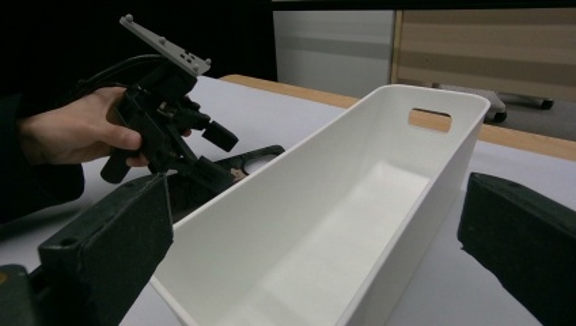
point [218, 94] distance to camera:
63 centimetres
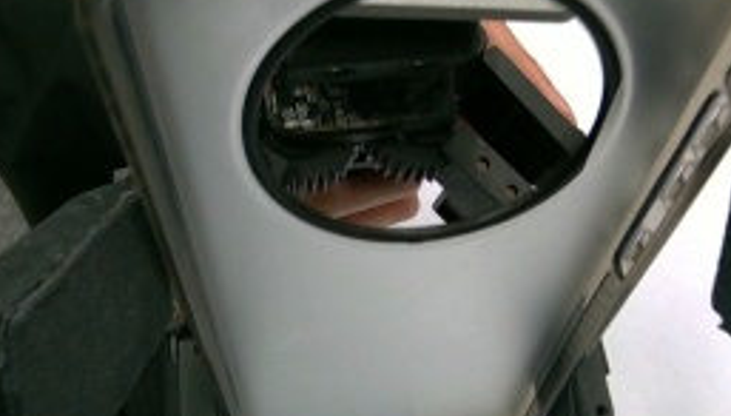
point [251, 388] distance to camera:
13 centimetres
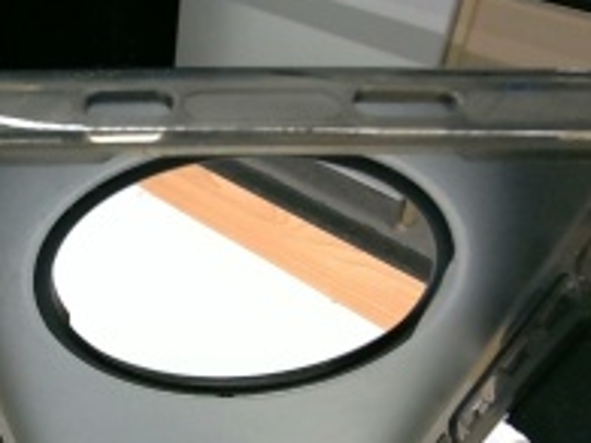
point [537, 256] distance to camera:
7 centimetres
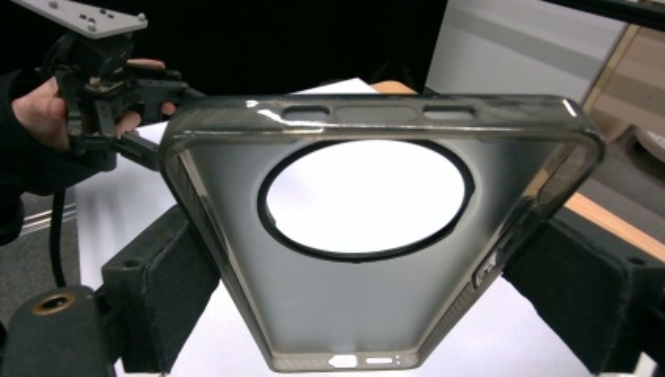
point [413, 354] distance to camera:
15 centimetres
